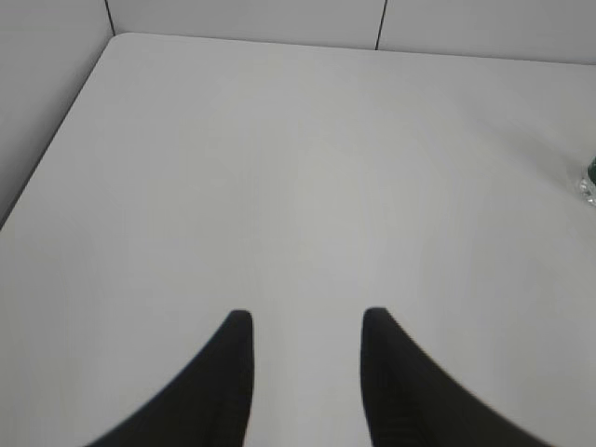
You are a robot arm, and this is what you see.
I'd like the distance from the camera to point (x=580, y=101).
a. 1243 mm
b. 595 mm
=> b. 595 mm
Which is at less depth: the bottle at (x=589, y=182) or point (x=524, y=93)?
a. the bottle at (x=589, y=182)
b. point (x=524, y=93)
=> a. the bottle at (x=589, y=182)
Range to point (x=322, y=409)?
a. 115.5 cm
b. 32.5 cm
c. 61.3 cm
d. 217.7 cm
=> b. 32.5 cm
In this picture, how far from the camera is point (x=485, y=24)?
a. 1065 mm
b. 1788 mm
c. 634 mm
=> c. 634 mm
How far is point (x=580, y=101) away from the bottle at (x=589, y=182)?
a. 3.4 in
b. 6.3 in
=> b. 6.3 in
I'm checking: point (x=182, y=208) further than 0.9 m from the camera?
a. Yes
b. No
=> b. No
